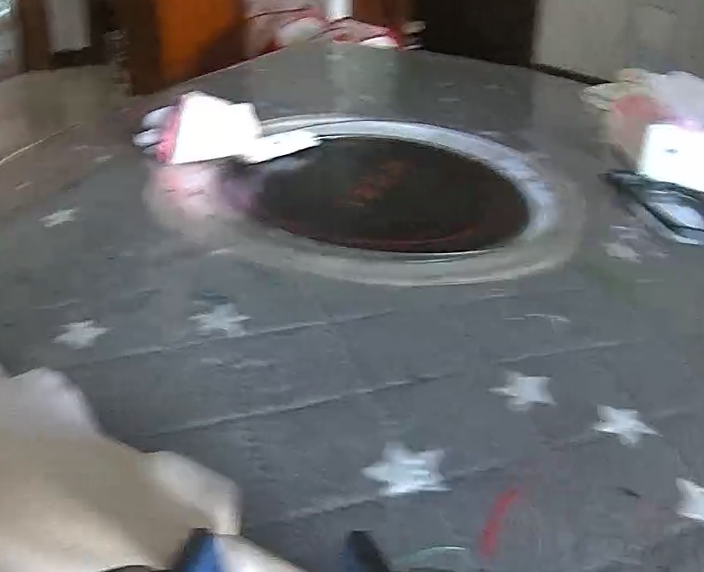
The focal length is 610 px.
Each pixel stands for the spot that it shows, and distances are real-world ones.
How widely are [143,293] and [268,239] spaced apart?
0.090 meters

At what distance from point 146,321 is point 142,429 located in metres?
0.075

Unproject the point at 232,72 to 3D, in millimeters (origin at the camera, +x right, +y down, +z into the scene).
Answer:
(-152, -291, 781)

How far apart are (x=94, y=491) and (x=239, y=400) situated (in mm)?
84

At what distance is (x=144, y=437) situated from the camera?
21.8cm

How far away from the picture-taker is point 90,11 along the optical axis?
12.834 ft

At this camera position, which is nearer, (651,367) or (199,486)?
(199,486)

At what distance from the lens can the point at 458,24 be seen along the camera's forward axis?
4200 mm

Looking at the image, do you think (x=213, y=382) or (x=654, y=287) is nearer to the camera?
(x=213, y=382)

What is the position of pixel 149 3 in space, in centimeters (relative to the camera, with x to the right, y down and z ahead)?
(-105.4, -161.7, 302.8)

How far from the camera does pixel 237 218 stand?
1.271 ft

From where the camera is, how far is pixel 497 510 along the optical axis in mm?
200

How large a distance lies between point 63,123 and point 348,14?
1884 millimetres

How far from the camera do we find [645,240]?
407mm

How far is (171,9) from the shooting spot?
3108mm

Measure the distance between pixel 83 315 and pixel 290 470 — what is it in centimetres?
14.7

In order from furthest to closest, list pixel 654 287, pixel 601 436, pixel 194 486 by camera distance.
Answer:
1. pixel 654 287
2. pixel 601 436
3. pixel 194 486

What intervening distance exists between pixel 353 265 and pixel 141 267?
11.8 cm

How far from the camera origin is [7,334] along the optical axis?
27.1 cm

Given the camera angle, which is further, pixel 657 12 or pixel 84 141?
pixel 657 12

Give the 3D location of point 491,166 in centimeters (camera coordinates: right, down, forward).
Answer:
(11.8, -10.3, 50.4)

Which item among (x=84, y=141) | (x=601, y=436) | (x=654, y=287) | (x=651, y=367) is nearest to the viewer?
(x=601, y=436)

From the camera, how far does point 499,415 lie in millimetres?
242
